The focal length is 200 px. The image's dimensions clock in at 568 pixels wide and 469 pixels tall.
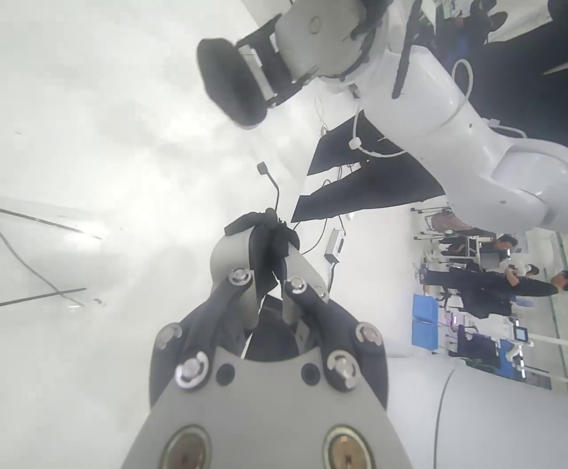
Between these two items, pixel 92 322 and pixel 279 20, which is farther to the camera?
pixel 92 322

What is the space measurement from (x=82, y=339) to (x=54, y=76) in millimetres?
260

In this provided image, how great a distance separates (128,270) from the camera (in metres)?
0.22

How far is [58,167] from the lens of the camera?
7.58 inches

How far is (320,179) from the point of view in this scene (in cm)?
166.6

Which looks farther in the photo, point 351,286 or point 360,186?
point 351,286

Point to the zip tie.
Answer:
[263,168]

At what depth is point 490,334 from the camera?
3.11 metres

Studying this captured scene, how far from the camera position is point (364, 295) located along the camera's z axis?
1.96m

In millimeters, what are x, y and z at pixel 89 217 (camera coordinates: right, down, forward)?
(-191, -16, 205)

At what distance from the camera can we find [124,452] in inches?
8.23

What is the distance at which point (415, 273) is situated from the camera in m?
3.10

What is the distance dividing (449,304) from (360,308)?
253.3cm

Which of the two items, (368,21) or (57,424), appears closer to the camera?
(368,21)

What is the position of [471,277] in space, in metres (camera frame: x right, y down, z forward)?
(2.923, 0.651, 2.913)

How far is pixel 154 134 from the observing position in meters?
0.25

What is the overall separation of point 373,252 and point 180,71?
231.5 centimetres

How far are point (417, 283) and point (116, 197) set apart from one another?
153.53 inches
